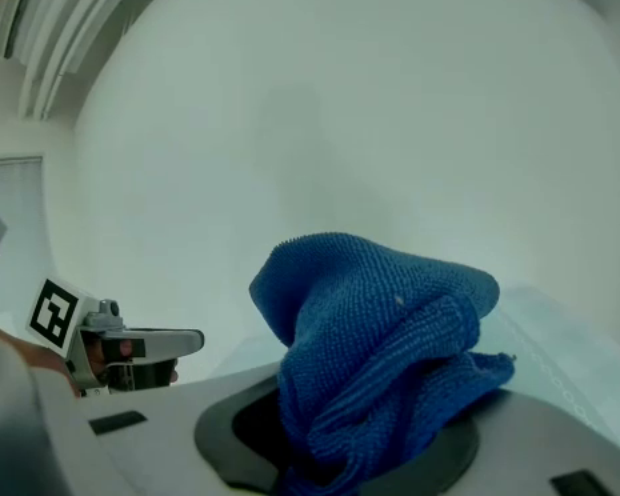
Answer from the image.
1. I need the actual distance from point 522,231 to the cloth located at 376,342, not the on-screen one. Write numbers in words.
Fifty-two centimetres.
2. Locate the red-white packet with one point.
Not in the image.
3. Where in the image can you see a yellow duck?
Yellow duck not visible.
